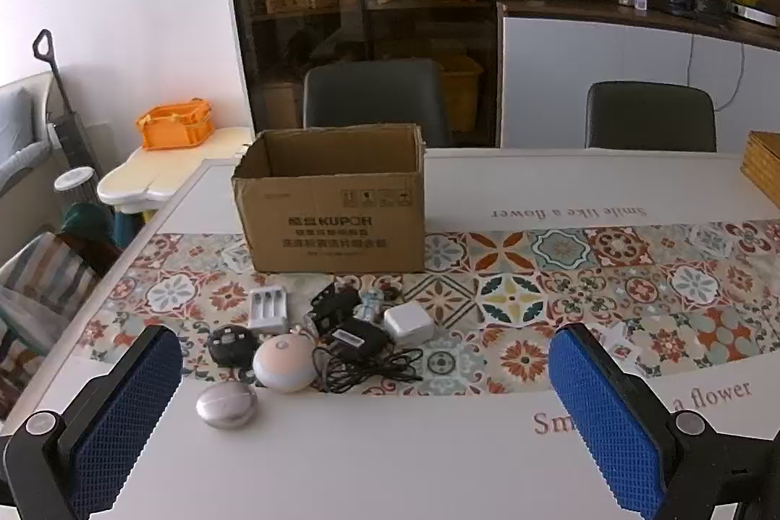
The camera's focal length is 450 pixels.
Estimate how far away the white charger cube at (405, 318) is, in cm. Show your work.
True size ≈ 5.0 cm
Opposite edges: (397, 305), (420, 344)
Apparent size = √((420 - 397)² + (344 - 305)²) = 45 px
Distance from the camera = focal length · true size / apparent size = 450 · 5.0 / 45 = 50.0 cm
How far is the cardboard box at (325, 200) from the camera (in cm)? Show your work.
True size ≈ 22.4 cm
Opposite edges: (236, 203), (423, 197)
Apparent size = √((423 - 236)² + (203 - 197)²) = 187 px
Distance from the camera = focal length · true size / apparent size = 450 · 22.4 / 187 = 53.9 cm
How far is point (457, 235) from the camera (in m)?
0.643
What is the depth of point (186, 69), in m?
1.779
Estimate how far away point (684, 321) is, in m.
0.433
